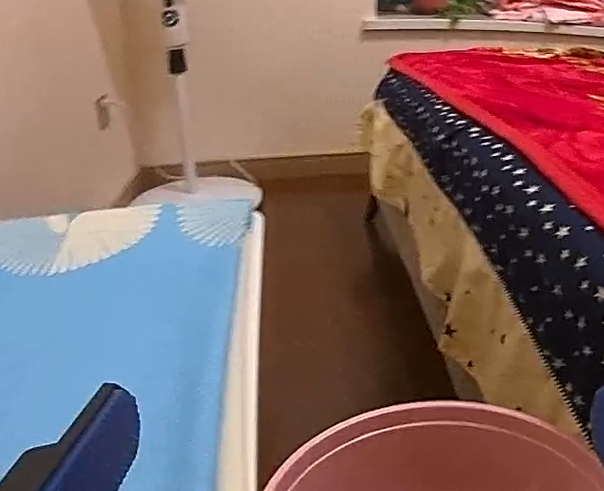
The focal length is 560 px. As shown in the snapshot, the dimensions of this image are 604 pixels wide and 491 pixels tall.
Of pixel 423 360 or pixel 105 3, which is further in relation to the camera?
pixel 105 3

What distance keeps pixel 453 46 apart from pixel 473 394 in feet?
4.395

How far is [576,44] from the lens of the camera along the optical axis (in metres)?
1.624

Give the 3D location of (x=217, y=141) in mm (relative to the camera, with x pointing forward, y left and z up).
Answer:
(1746, 270, 328)

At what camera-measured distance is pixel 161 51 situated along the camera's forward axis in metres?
1.618

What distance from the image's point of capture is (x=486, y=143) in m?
0.595

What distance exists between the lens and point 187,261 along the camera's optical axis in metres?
0.625

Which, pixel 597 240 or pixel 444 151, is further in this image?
pixel 444 151

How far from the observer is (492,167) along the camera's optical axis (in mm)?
550

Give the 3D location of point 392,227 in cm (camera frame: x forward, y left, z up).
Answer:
(110.7, -18.0, 3.5)

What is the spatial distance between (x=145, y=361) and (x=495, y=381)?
1.062 ft

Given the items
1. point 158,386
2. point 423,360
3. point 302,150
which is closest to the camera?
point 158,386

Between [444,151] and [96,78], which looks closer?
[444,151]

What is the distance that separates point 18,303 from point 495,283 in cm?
50.9

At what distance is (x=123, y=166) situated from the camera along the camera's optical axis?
5.315 ft

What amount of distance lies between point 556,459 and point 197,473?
254 millimetres

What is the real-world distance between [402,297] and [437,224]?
49.6 centimetres

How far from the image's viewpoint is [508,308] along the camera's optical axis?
489 mm

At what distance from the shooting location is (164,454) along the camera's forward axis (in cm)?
36.8

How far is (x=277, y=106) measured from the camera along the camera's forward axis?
1714mm

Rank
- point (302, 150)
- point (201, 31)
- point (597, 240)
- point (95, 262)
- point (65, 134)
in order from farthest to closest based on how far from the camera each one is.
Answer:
point (302, 150), point (201, 31), point (65, 134), point (95, 262), point (597, 240)

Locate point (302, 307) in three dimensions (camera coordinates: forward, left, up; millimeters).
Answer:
(1191, 0, -131)

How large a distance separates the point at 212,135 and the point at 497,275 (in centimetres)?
136.6
